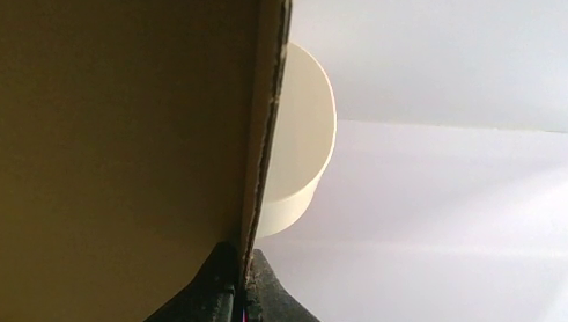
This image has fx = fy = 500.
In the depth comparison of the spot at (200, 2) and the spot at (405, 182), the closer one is the spot at (200, 2).
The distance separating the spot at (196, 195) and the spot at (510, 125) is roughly 87 cm.
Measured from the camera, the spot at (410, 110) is 87 cm away.
